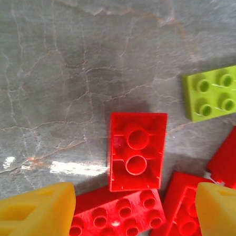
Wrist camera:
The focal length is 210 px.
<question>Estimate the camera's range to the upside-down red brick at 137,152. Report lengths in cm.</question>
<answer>The upside-down red brick at 137,152 sits about 12.3 centimetres away.</answer>
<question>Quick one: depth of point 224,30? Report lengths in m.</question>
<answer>Point 224,30 sits about 0.131 metres away.</answer>
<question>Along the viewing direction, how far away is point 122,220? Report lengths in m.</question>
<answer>Estimated at 0.136 metres.</answer>
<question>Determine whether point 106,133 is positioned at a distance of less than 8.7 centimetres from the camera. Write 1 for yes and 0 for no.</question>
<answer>0</answer>
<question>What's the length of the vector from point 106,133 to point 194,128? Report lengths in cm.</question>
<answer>It comes to 6.3 centimetres.</answer>
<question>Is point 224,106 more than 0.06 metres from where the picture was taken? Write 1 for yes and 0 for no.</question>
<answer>1</answer>
